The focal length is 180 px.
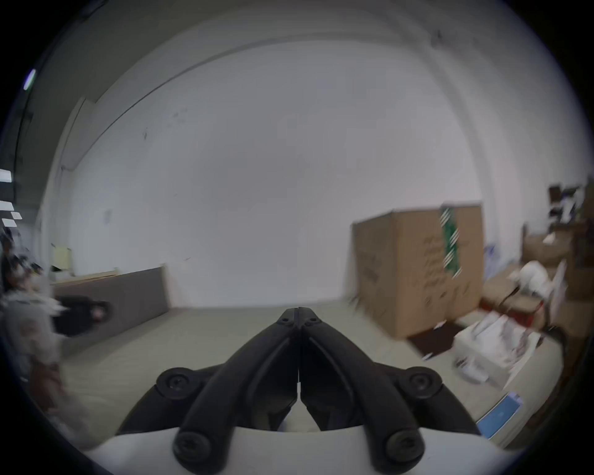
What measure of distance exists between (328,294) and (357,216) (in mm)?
578

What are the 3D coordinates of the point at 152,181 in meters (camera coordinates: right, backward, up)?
(-1.387, -1.250, 0.543)

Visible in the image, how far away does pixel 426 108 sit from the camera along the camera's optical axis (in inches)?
42.31

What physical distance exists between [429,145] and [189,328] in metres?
2.240

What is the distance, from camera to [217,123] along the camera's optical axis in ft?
3.960

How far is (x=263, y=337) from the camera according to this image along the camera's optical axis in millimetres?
76

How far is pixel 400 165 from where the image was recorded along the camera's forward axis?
1.124 m

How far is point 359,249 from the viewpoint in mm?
1013

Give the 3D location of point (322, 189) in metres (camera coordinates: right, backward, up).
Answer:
(0.178, -1.167, 0.334)

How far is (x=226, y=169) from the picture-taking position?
3.953 ft

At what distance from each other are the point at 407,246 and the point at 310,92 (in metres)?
1.424

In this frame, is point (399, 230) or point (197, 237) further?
point (197, 237)

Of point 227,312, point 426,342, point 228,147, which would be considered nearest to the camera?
point 426,342

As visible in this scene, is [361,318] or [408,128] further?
[408,128]

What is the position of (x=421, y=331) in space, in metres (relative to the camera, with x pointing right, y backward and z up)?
(0.512, -0.537, -0.387)

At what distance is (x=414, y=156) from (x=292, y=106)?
1064 millimetres

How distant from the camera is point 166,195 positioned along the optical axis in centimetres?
123.8

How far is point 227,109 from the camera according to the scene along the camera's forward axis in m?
1.199

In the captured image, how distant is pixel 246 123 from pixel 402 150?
126.3cm

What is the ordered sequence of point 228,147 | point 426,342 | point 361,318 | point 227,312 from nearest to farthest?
point 426,342
point 361,318
point 227,312
point 228,147

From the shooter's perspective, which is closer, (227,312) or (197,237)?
(227,312)

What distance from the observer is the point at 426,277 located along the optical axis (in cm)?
53.5

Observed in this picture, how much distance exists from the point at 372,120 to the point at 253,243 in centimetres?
134.0
